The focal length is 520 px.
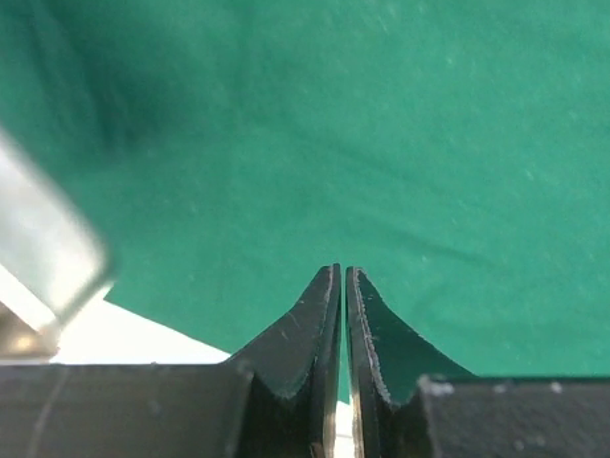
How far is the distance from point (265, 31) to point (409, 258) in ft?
0.515

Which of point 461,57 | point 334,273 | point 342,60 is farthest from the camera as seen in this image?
point 342,60

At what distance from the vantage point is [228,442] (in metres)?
0.031

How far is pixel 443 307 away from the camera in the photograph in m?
0.333

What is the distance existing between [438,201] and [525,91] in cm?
7.7

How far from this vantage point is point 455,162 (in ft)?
0.899

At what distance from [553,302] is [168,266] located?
26.9 centimetres

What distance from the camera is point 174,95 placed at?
31.1 centimetres

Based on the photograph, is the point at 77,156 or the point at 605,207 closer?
the point at 605,207

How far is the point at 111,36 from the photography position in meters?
0.302

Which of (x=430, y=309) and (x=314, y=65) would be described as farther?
(x=430, y=309)

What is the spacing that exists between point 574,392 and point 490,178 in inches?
10.13

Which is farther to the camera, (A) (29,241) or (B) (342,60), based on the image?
(B) (342,60)

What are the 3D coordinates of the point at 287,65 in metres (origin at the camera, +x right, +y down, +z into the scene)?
(-0.009, -0.087, 0.276)

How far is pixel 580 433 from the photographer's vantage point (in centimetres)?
3.0

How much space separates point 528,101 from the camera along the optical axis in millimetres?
243

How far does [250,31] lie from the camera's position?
0.272 metres

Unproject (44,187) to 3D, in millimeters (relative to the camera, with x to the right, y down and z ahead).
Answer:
(-101, -16, 209)

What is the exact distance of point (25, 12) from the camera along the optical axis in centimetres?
31.3

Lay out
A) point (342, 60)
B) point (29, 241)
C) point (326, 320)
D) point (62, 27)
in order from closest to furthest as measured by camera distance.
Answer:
point (326, 320) → point (29, 241) → point (342, 60) → point (62, 27)

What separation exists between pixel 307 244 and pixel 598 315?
7.21 inches

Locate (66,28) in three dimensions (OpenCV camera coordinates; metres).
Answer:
(-0.138, -0.117, 0.310)

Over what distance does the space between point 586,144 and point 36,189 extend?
0.247 meters
